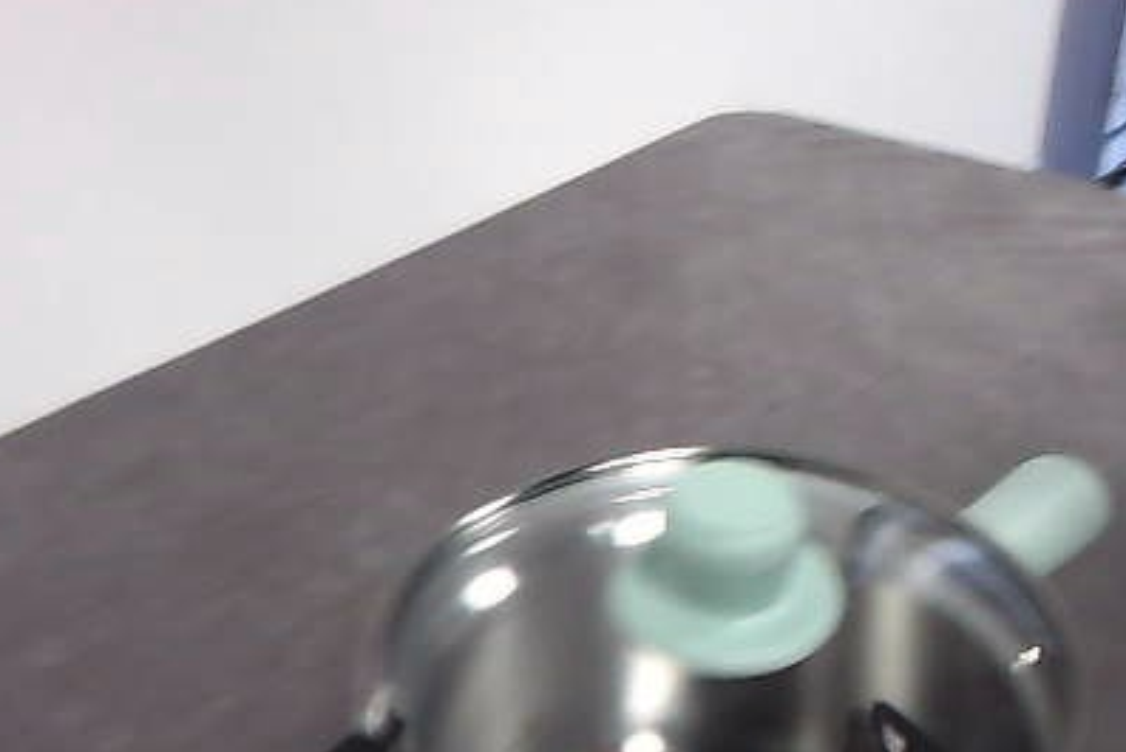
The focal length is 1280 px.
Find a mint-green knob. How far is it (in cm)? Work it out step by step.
Pixel: (733, 594)
Edge pixels: (685, 663), (797, 493)
Span in pixels = √((797 − 685)² + (663 − 493)²) = 204 px
Real span ≈ 4.3 cm
Depth = focal length × real span / span in pixels = 1280 × 4.3 / 204 = 27.0 cm
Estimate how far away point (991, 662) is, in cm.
28.7
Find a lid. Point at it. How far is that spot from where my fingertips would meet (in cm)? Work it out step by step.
Where the fingertips would meet: pixel (641, 750), depth ≈ 12.3 cm
Lid: pixel (639, 645), depth ≈ 27.8 cm
Ahead = object depth − fingertip depth = 27.8 − 12.3 = 15.5 cm
Right of the fingertips ≈ 0.1 cm
Down from the fingertips ≈ 1.5 cm
Distance = √(ahead² + right² + down²) = √(15.5² + 0.1² + 1.5²) = 15.6 cm
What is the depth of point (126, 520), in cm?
58.2
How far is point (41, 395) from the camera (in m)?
0.66
